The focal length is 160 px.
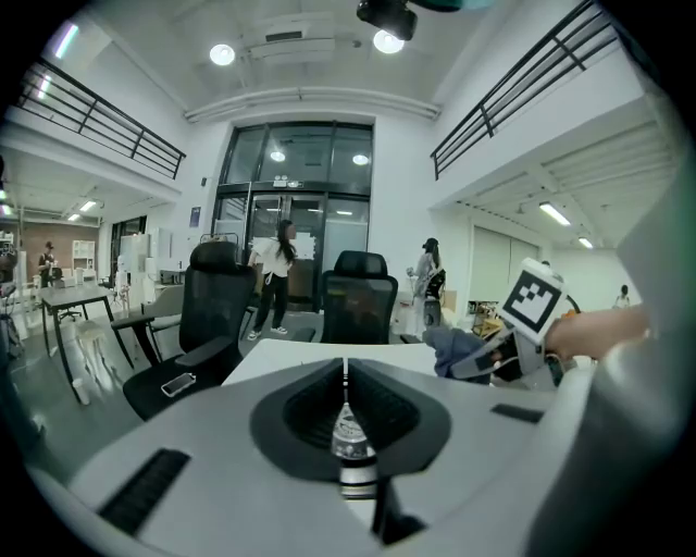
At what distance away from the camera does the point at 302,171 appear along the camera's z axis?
3126mm

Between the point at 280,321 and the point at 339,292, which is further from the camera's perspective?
the point at 280,321

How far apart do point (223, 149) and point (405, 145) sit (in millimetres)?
4129

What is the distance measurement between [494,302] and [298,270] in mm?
4718

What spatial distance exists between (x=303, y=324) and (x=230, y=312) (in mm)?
2074

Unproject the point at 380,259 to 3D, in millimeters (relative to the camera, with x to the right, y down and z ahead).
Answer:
(232, -128, 1076)

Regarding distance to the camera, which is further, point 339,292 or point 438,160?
point 438,160

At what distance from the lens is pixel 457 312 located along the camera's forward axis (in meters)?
3.183

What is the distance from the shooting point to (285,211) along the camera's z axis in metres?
3.148

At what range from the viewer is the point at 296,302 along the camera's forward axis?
3.314 m

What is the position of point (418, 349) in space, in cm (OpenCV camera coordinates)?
(27.0, 26.5, 55.3)

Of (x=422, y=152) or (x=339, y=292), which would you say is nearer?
(x=339, y=292)

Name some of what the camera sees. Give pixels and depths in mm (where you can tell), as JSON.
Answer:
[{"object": "grey-blue cloth", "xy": [456, 349], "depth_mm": 214}, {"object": "person", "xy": [280, 272]}, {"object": "glass doors", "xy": [300, 217]}, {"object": "white table", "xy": [286, 354], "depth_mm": 475}, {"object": "phone", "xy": [177, 384]}]

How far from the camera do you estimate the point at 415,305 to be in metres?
2.449

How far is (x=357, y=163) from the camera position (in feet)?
10.492

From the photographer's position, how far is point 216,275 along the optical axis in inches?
30.23

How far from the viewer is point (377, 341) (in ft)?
3.373

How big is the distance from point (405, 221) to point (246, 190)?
133.25 inches
